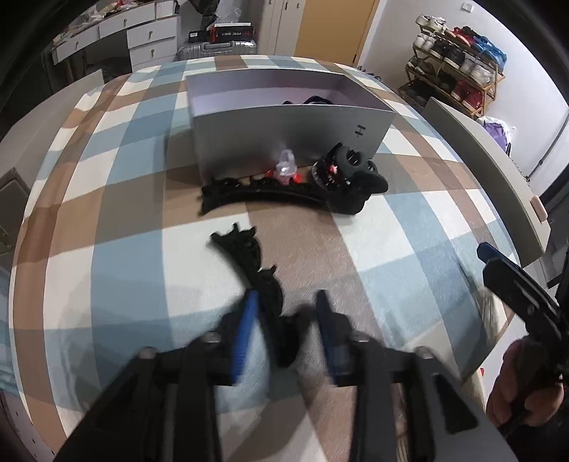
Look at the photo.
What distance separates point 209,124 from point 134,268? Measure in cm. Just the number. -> 10.5
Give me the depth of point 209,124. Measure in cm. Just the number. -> 11.5
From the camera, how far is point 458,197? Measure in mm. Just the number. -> 226
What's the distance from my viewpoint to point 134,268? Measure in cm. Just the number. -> 12.1
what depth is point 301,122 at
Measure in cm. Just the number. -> 14.3
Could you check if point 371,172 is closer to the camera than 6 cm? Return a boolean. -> false
